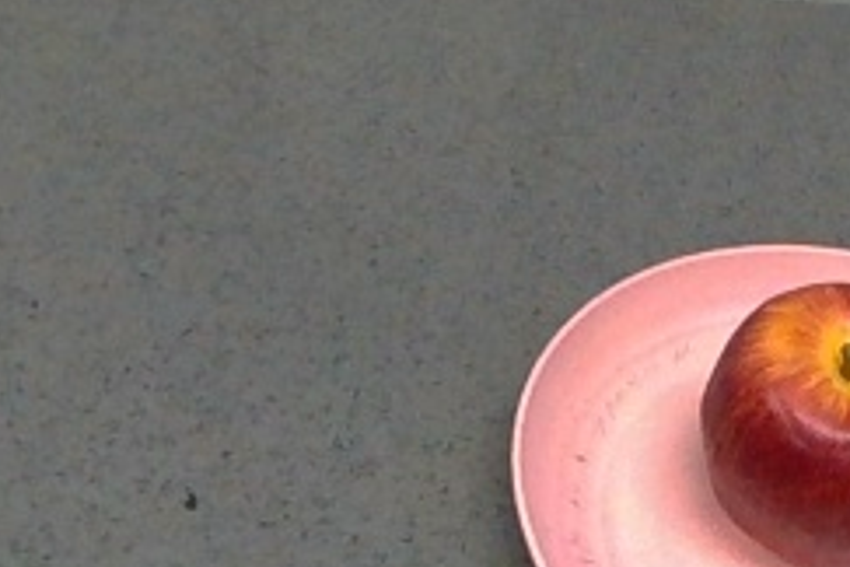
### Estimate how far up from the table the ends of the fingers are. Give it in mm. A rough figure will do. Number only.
283

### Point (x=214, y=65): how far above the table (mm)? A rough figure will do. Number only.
0

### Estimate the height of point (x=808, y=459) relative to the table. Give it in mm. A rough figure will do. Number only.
61

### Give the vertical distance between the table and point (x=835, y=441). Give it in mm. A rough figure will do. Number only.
67

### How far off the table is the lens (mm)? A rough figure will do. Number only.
354

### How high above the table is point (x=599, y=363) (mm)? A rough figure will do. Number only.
20

